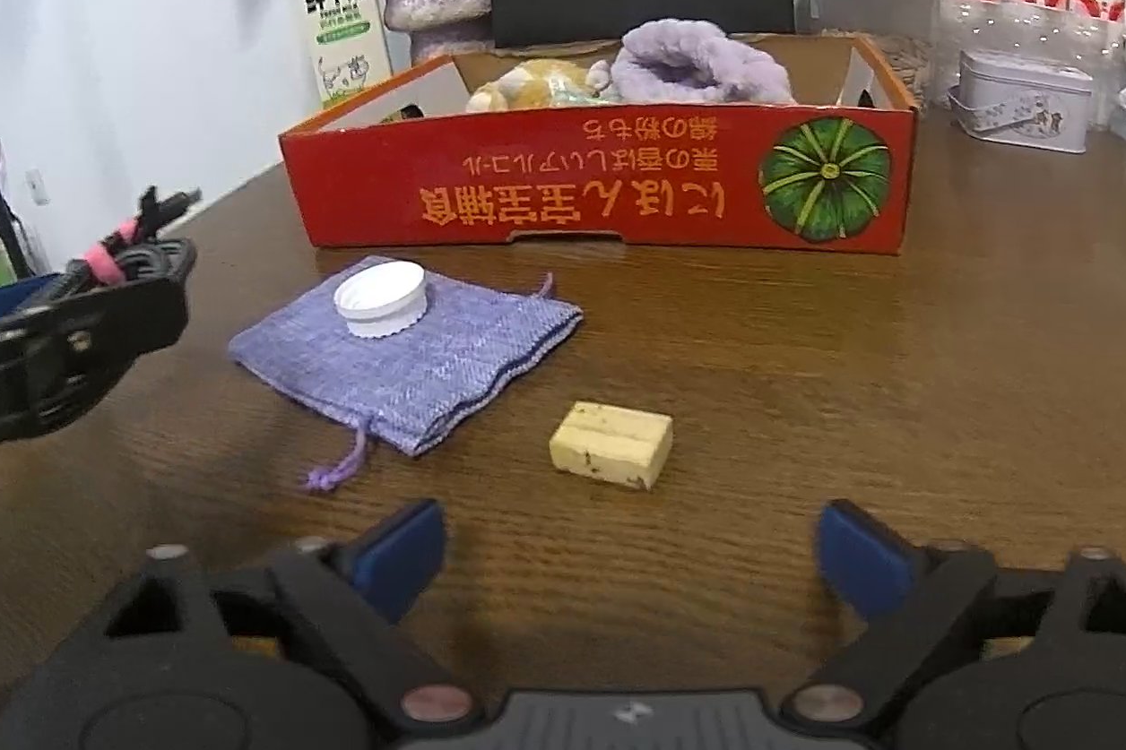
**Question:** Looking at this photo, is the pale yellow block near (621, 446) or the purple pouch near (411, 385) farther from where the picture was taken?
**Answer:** The purple pouch.

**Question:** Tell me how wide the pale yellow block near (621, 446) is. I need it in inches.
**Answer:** Approximately 0.9 inches.

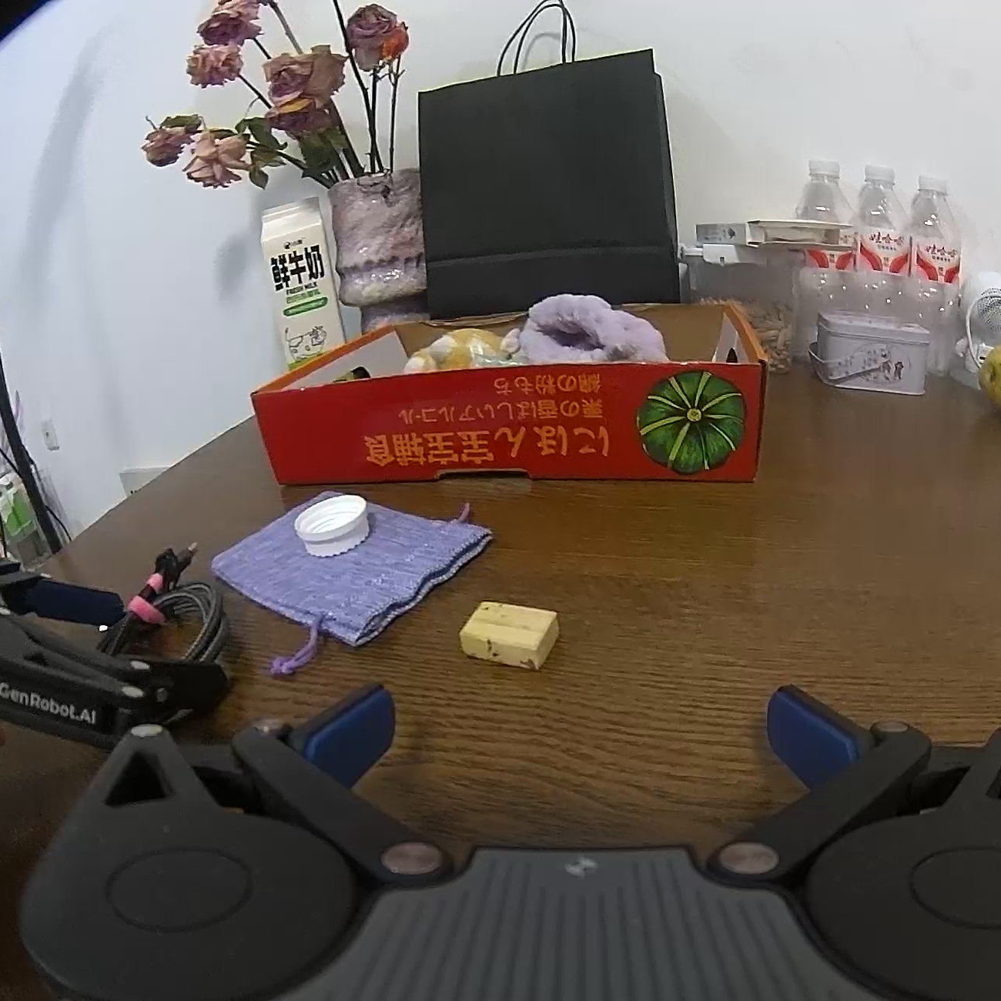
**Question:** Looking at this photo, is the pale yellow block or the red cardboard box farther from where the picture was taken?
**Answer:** The red cardboard box.

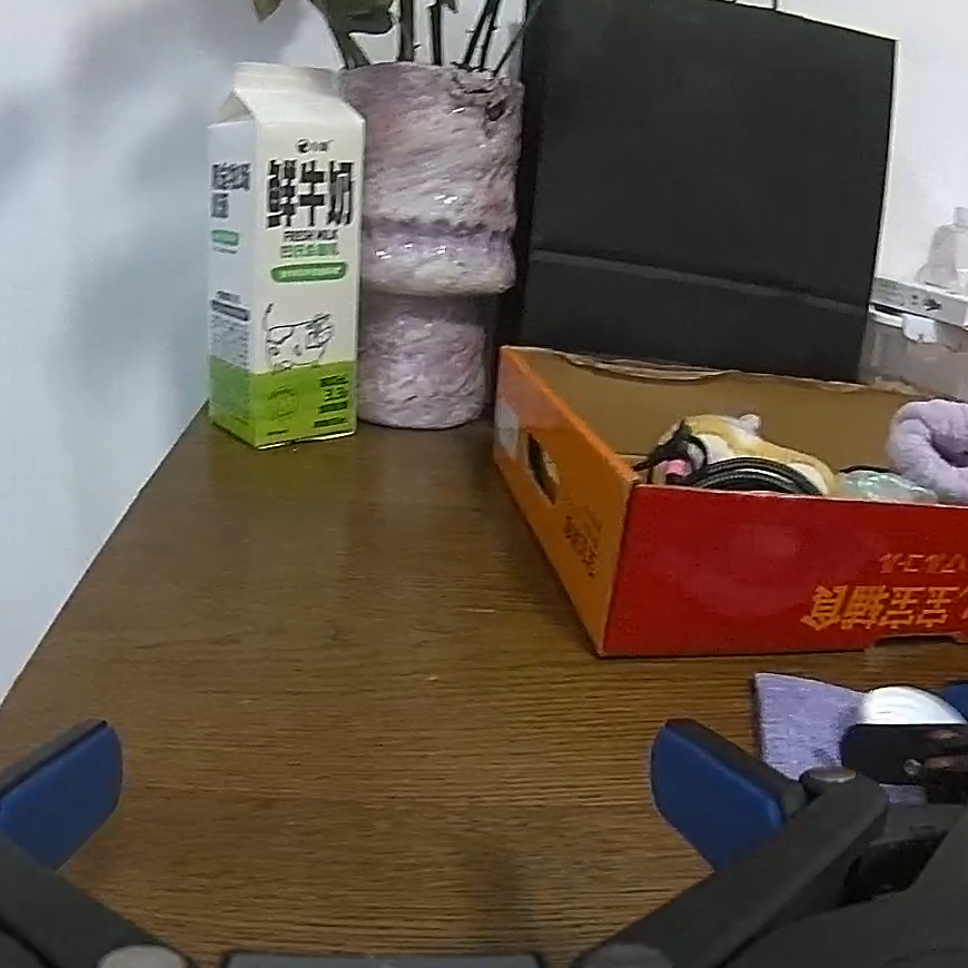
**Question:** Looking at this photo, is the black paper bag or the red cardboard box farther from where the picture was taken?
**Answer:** The black paper bag.

